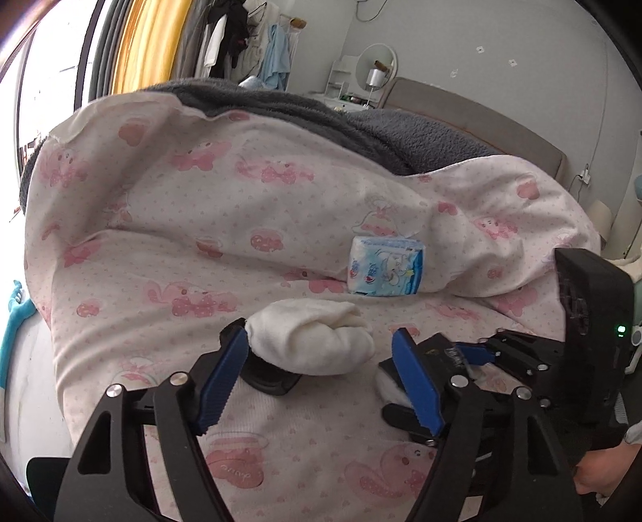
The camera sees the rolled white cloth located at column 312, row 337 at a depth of 11.7 cm.
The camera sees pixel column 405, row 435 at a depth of 12.0 cm.
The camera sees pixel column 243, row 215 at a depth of 21.0 cm.
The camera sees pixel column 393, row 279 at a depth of 22.8 cm.
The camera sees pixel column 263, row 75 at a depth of 140.7 cm.
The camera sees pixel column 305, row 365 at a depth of 11.5 cm.
